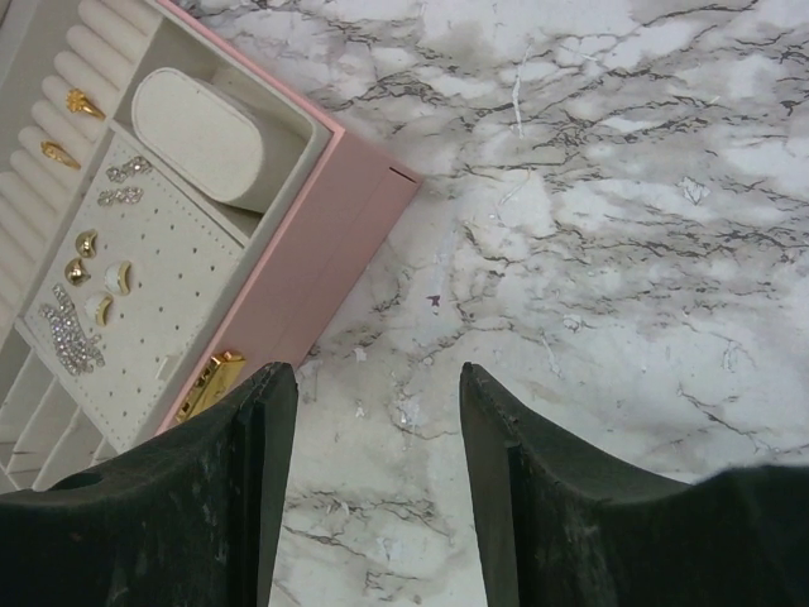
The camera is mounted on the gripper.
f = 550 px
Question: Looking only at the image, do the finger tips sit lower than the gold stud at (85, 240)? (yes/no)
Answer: yes

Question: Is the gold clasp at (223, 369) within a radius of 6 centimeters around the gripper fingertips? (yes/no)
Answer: no

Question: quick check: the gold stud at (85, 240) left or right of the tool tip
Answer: left

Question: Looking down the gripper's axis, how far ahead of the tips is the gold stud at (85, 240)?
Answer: 9.3 centimeters

